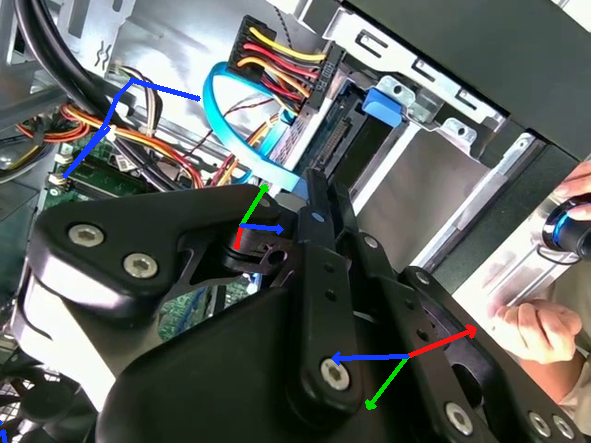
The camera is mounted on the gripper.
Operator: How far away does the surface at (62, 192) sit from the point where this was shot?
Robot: Approximately 32.0 centimeters
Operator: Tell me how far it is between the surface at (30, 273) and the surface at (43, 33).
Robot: Approximately 14.6 centimeters
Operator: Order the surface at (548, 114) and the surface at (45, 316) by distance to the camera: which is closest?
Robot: The surface at (45, 316)
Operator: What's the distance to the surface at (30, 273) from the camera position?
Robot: Approximately 7.1 centimeters
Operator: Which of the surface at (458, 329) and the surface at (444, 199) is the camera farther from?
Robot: The surface at (444, 199)
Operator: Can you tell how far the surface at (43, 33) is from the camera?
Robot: Approximately 16.4 centimeters
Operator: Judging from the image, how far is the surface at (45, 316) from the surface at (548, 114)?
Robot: Approximately 17.7 centimeters
